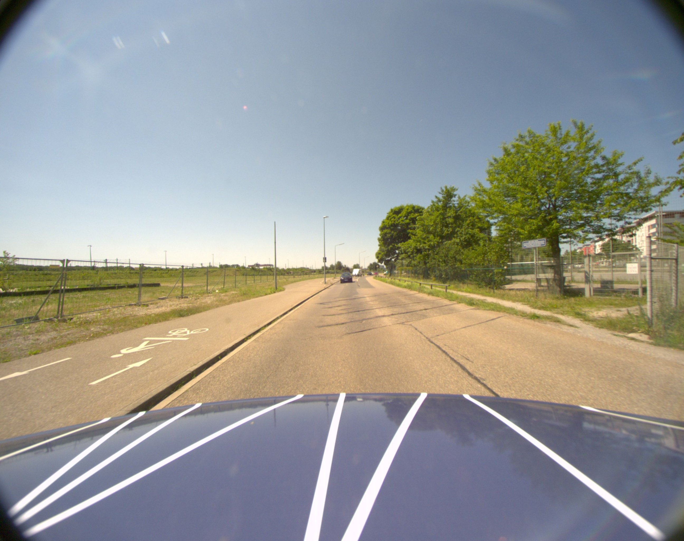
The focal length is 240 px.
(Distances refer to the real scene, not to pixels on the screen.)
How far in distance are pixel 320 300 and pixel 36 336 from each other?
34.0 ft

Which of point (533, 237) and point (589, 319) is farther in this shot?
point (533, 237)

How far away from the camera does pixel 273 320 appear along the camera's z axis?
7.95m

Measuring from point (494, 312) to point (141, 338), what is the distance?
1061 centimetres

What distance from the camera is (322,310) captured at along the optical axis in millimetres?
10538

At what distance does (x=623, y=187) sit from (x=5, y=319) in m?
26.5

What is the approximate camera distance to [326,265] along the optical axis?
102 ft

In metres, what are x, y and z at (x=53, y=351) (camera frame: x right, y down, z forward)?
(-5.89, 1.60, 4.89)

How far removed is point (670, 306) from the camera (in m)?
5.73

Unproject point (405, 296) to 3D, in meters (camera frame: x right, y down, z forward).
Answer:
(3.98, 1.47, 15.24)

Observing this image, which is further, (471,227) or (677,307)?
(471,227)

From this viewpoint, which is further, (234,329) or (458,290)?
(458,290)

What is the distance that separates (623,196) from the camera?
1144 centimetres

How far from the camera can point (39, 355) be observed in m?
4.76

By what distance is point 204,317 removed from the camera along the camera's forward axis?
866cm

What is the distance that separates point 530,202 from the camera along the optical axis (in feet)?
41.4

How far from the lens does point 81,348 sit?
204 inches

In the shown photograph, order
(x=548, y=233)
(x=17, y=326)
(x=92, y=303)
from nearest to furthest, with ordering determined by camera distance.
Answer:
1. (x=17, y=326)
2. (x=548, y=233)
3. (x=92, y=303)

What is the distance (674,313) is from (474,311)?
15.1ft

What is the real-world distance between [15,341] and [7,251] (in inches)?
1851

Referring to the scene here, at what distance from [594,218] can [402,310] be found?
10.1 metres

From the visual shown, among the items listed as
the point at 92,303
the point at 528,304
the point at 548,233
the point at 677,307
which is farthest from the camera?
the point at 92,303

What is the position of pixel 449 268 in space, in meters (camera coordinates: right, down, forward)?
(9.96, -0.45, 22.49)
